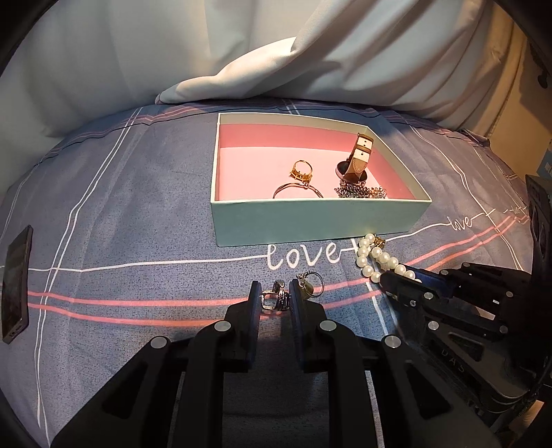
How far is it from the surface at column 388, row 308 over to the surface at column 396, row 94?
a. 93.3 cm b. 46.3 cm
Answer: b
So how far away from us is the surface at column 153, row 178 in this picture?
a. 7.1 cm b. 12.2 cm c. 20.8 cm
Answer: c
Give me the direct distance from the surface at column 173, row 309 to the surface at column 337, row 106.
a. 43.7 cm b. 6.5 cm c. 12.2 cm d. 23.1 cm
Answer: a
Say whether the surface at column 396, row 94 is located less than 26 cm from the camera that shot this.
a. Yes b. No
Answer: b
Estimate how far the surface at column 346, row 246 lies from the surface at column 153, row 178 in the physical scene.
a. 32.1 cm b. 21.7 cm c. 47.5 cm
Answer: b
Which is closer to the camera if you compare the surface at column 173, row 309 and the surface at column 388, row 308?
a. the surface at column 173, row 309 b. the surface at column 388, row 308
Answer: a
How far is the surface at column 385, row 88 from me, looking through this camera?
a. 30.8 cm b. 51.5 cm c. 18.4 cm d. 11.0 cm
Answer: a
